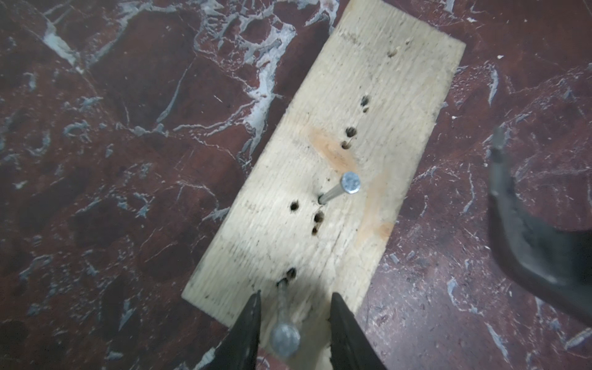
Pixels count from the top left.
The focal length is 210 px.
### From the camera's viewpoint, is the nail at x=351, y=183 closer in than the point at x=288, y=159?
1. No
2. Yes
2. Yes

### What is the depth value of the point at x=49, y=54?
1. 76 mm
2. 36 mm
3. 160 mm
3. 160 mm

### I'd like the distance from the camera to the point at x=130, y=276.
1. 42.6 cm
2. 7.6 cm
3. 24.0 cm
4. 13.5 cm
4. 13.5 cm

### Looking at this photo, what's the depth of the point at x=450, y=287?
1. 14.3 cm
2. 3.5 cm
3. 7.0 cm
1. 14.3 cm

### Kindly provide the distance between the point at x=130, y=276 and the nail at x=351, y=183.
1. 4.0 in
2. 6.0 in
2. 6.0 in

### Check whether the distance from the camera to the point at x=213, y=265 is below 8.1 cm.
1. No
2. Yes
1. No

